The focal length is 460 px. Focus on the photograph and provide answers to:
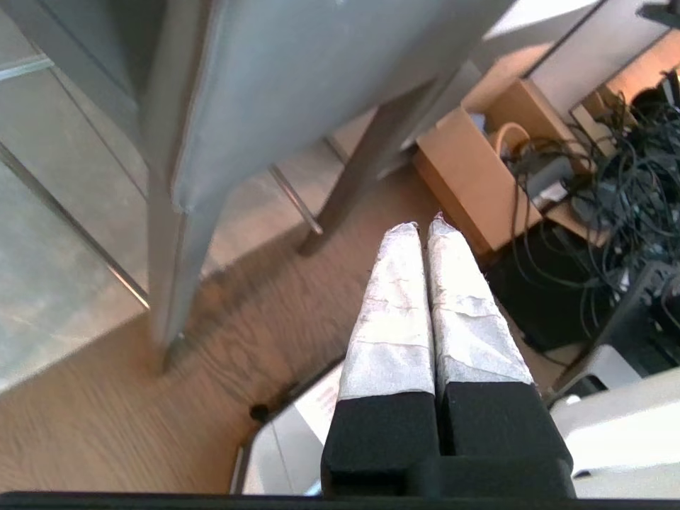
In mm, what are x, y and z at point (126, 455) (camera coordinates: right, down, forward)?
(-311, 295, 700)

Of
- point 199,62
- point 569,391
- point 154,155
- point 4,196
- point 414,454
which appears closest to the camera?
point 414,454

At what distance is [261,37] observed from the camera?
187 millimetres

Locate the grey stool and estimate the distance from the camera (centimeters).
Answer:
(279, 83), 23.0 centimeters

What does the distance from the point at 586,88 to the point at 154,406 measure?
1120mm

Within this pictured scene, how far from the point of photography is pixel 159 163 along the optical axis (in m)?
0.266

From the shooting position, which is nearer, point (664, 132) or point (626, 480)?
point (626, 480)

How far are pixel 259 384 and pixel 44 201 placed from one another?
1.535 feet

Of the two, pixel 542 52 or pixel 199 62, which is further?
pixel 542 52

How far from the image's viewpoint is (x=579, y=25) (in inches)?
39.62

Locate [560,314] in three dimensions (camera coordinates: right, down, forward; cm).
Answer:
(47.4, 12.6, 95.1)

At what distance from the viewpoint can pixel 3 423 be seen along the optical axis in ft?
2.162

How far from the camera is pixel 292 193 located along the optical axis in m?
1.017

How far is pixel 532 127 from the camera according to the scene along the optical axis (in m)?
1.106

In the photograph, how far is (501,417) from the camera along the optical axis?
0.072 m

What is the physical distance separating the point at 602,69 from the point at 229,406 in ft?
3.473

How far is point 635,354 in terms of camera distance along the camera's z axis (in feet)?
1.612

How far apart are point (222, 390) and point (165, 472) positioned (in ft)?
0.471
